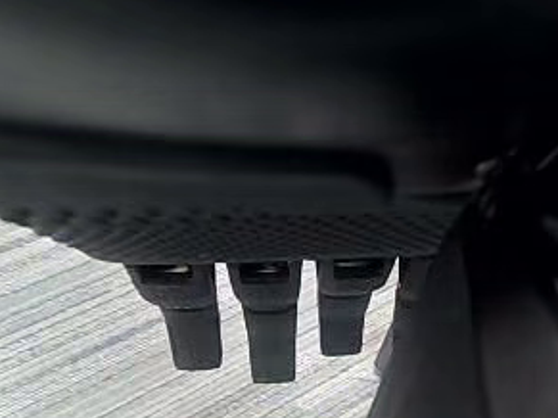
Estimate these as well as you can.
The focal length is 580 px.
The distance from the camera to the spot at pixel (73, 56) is 5.5 cm.
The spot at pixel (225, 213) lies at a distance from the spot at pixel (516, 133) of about 3.8 cm.
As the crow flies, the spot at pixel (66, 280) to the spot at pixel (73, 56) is 59.4 cm.
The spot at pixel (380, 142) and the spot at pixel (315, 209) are 1.7 cm apart.
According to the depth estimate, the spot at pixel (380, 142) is 6.3 cm from the camera.
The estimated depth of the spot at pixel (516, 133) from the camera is 6.1 cm.
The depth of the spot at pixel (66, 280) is 60.7 cm.
